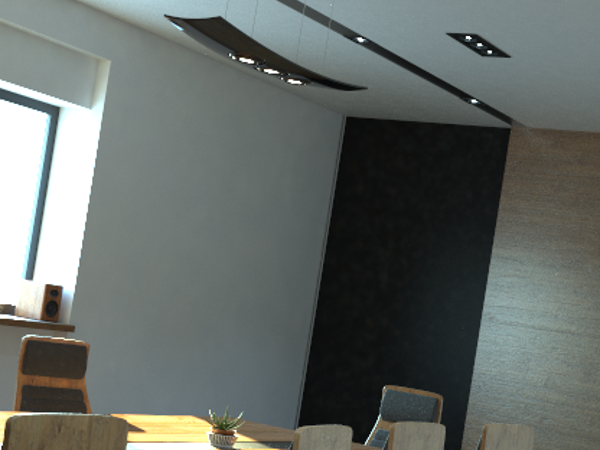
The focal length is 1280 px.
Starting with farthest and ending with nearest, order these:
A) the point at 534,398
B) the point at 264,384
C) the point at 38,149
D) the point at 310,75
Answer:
the point at 264,384 > the point at 534,398 > the point at 38,149 > the point at 310,75

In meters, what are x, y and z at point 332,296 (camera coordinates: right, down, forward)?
(0.36, 0.79, 14.24)

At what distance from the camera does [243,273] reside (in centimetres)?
1322

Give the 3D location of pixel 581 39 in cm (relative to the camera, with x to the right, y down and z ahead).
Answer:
(203, -134, 914)

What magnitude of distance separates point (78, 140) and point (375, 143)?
3864 millimetres

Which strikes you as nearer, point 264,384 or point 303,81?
point 303,81

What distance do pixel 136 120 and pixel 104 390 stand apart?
2.42 meters

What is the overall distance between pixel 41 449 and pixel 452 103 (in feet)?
32.1

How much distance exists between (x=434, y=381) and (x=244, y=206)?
2692mm

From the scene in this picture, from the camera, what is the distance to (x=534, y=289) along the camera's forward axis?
12.8 meters

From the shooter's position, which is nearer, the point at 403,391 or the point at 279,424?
the point at 403,391

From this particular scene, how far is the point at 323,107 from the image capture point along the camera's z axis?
14.2 m

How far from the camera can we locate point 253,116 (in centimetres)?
1314

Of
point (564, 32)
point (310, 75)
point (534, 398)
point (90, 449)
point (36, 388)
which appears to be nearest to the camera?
point (90, 449)

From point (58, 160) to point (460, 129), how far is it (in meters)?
4.35

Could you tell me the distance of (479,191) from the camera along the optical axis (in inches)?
529

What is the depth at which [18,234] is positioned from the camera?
11.4 meters

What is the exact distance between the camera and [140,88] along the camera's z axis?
38.6 feet

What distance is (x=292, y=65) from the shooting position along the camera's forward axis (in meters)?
5.83

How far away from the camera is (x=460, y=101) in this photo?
40.6 feet

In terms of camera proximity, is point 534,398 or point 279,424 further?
point 279,424

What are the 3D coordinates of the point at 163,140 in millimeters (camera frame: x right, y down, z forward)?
(-1228, -761, 12062)

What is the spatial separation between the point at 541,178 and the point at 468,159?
3.09 feet
